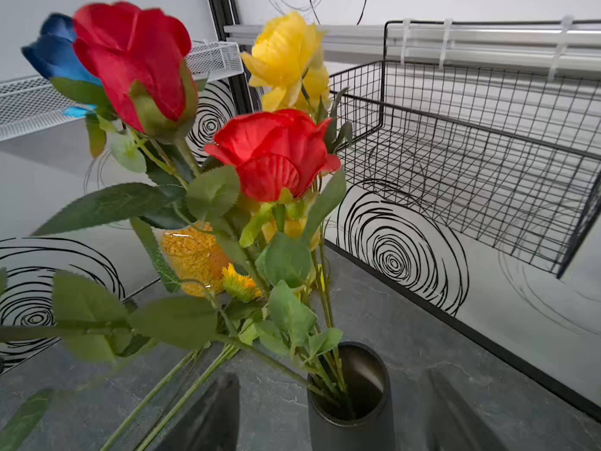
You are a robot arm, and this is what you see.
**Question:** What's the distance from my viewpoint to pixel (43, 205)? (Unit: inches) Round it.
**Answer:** Pixel (43, 205) lies at roughly 23 inches from the camera.

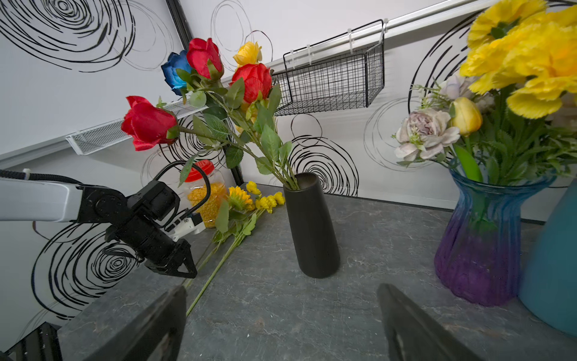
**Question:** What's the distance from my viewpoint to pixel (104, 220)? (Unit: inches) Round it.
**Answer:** Pixel (104, 220) lies at roughly 14 inches from the camera.

